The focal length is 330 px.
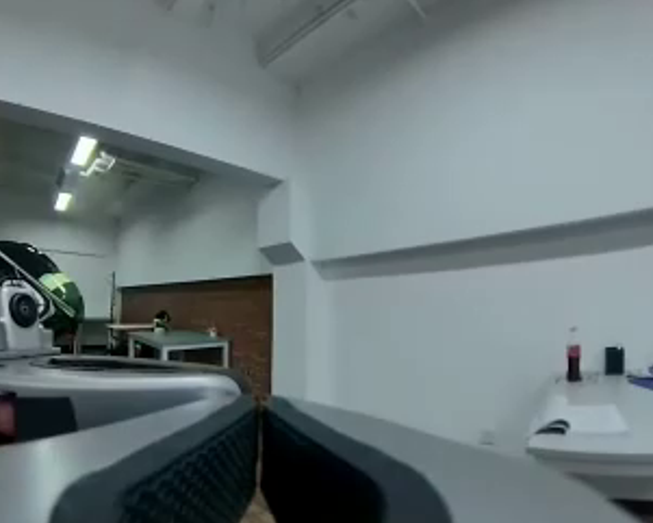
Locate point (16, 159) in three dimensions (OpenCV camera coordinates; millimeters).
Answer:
(-4860, -1604, 3601)

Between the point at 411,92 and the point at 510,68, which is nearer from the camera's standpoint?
the point at 510,68

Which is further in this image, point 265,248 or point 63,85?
point 265,248

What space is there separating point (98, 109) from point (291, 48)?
61.05 inches

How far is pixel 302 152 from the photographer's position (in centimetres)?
270.0

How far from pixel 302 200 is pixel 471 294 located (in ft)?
4.627

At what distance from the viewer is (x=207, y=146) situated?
6.759 ft

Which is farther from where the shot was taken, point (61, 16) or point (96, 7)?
point (96, 7)

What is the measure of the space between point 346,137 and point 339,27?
2.823ft

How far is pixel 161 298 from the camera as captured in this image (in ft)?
15.288

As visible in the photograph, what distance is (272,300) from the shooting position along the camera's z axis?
10.188 feet

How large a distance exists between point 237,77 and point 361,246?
1.626 m

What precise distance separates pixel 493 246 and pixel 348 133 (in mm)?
1299

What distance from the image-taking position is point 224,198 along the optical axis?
3533mm

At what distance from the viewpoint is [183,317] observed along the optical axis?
4162 mm

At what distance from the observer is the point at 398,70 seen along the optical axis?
214.7cm

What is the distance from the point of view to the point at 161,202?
4.730 m

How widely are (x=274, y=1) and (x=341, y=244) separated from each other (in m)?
1.923

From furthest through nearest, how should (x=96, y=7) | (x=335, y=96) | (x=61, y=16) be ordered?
(x=335, y=96), (x=96, y=7), (x=61, y=16)

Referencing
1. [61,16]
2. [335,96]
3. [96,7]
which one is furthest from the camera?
[335,96]

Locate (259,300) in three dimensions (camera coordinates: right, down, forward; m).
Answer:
(-0.662, 0.397, 3.216)

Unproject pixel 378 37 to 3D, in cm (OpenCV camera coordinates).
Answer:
(46.6, -170.8, 225.4)

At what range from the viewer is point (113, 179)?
4502 mm
